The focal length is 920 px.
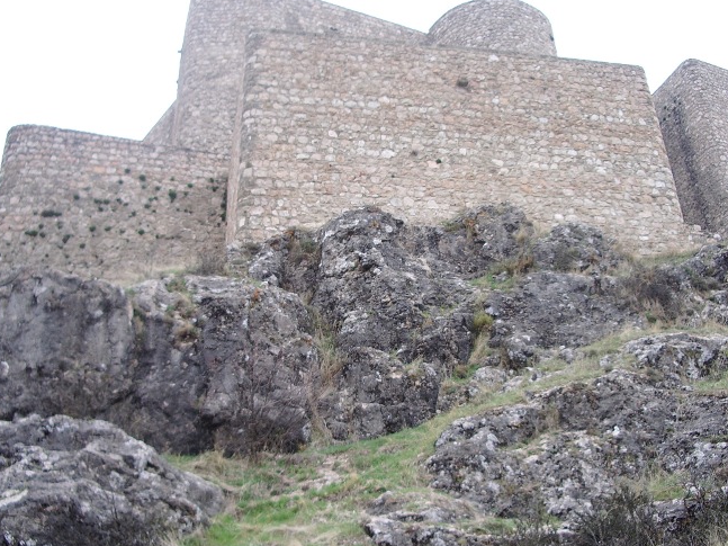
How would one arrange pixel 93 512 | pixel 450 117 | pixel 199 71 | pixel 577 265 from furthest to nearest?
pixel 199 71, pixel 450 117, pixel 577 265, pixel 93 512

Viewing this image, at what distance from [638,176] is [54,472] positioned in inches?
508

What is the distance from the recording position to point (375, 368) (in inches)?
476

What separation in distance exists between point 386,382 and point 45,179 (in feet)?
29.7

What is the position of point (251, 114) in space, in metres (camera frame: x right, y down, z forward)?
(-1.99, -2.81, 16.33)

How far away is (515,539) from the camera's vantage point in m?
7.85

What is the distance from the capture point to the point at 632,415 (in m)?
9.74

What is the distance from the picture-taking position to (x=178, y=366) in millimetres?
11160

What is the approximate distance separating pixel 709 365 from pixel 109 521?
276 inches

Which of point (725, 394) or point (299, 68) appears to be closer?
point (725, 394)

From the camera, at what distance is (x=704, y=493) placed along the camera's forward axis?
7879 mm

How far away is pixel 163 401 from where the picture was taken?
427 inches

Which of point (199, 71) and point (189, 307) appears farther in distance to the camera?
point (199, 71)

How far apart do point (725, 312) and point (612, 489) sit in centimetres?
559

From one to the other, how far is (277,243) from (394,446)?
196 inches

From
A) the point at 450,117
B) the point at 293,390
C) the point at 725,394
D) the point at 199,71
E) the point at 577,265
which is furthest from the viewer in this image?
the point at 199,71

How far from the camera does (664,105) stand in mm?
24100

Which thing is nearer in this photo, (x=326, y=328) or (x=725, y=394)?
(x=725, y=394)

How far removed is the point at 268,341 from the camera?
11.8 metres

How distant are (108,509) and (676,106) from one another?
776 inches

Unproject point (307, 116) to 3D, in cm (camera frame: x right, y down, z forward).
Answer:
(-101, -280, 1655)

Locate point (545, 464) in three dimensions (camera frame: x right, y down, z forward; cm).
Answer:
(180, 190, 918)

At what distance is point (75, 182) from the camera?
17.7 meters
